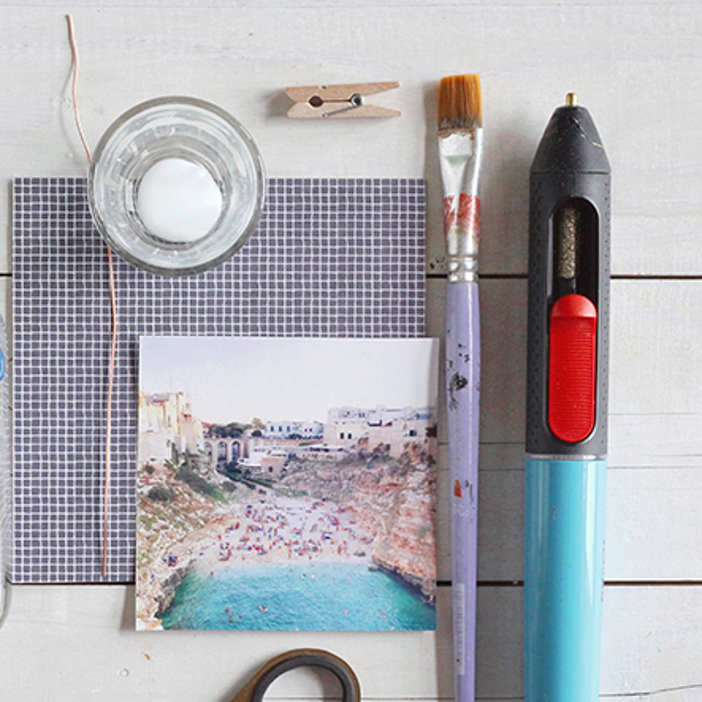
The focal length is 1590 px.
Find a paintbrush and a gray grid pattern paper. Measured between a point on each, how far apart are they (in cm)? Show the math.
Paintbrush: pixel (463, 366), depth: about 48.9 cm
Gray grid pattern paper: pixel (243, 295), depth: about 49.6 cm
Difference across the image: about 7.1 cm
Depth difference = 49.6 - 48.9 = 0.7 cm
Distance = sqrt(difference across the image^2 + depth difference^2) = sqrt(7.1^2 + 0.7^2) = 7.1 cm
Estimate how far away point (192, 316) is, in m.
0.496
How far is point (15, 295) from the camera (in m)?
0.495
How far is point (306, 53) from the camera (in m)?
0.497
